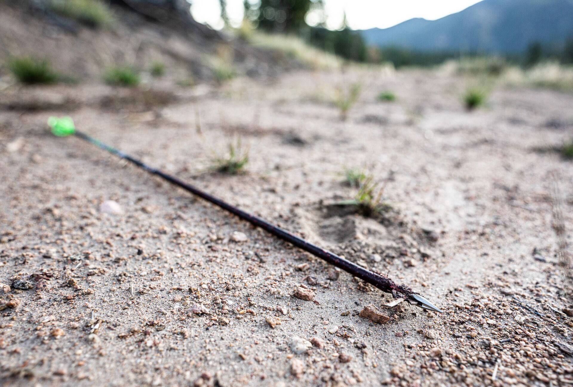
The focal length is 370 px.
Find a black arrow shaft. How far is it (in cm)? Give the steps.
Location: (265, 226)
Edge pixels: (75, 132), (407, 295)
Apparent span = √((407 − 75)² + (295 − 132)²) = 370 px
Physical span ≈ 43.0 cm
Depth = focal length × physical span / apparent span = 370 × 43.0 / 370 = 43.0 cm
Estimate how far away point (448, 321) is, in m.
0.377
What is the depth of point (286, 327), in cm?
36.9
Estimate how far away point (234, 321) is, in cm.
37.1
